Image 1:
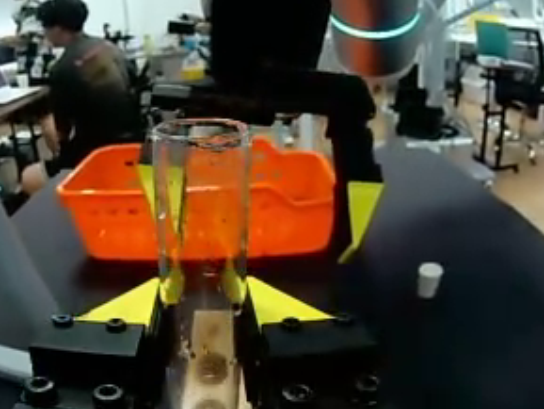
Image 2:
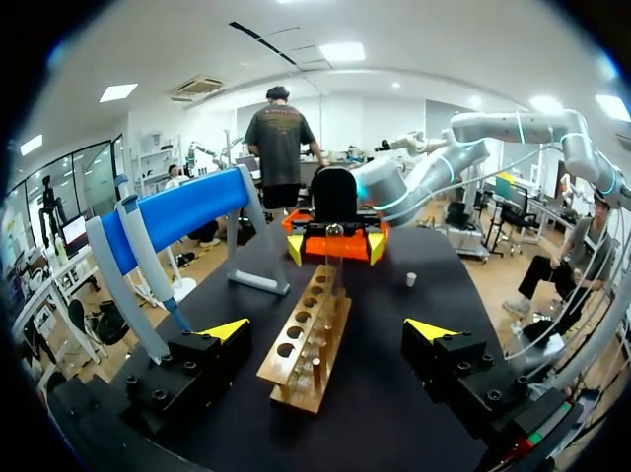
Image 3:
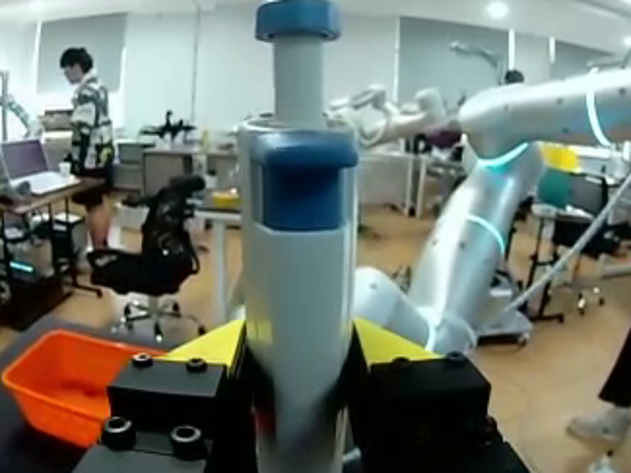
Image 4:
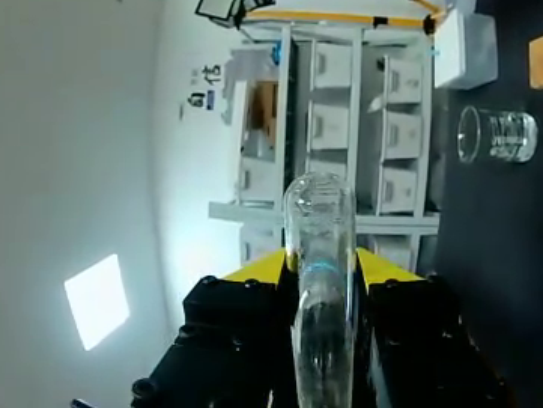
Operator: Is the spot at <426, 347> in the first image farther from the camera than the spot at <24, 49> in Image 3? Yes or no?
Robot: No.
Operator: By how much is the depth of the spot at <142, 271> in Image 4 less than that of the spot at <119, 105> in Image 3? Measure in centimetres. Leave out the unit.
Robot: 210.8
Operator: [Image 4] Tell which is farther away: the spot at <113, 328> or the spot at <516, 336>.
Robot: spot at <113, 328>
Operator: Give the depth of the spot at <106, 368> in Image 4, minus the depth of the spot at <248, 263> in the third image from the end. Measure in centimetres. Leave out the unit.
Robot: 158.2
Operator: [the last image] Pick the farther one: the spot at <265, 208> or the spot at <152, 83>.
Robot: spot at <152, 83>
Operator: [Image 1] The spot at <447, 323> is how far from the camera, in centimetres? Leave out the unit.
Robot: 31.1
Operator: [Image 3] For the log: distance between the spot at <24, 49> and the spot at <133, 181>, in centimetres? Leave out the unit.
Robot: 302.8
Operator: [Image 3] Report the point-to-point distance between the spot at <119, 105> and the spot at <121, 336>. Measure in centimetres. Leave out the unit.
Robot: 502.6
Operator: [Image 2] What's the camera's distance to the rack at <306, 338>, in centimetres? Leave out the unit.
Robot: 24.3
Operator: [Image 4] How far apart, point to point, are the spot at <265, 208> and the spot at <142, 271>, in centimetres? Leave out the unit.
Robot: 147.7
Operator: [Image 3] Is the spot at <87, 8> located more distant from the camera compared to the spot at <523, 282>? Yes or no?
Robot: Yes.
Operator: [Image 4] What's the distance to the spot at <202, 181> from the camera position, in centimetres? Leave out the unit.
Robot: 256.9
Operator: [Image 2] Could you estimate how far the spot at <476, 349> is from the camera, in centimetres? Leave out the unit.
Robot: 5.7
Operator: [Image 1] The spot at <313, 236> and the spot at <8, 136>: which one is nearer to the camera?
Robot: spot at <313, 236>
